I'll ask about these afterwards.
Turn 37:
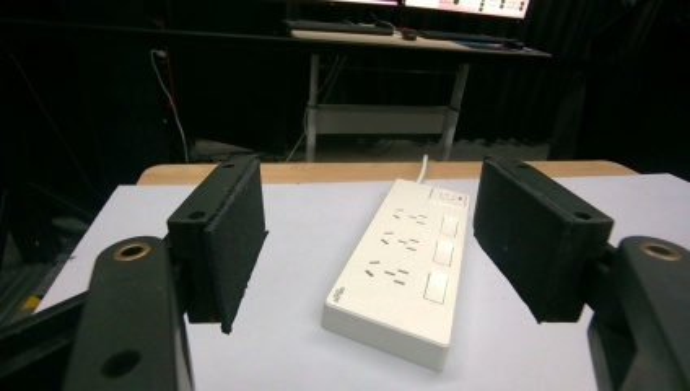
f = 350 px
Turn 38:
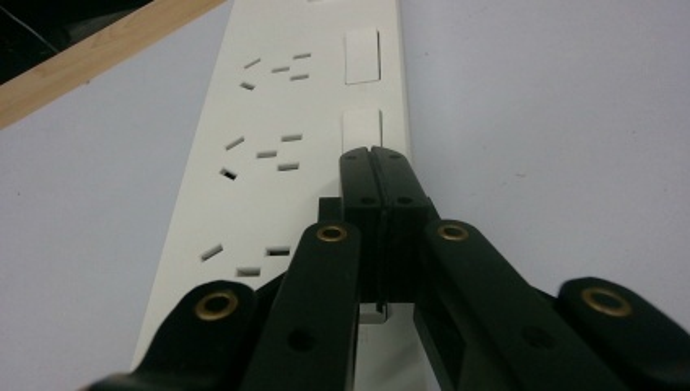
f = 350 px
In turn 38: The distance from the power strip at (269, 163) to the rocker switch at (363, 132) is 0.04m.
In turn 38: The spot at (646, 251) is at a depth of 0.11m.
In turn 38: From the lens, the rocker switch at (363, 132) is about 0.13m away.
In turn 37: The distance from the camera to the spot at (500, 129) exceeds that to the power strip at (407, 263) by 2.26m.
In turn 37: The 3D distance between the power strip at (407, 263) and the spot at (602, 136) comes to 1.33m.
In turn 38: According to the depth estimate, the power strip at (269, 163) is 0.13m from the camera.
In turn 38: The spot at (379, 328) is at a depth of 0.08m.
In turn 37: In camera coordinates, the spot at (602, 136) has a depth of 1.25m.
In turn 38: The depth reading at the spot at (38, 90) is 0.27m.
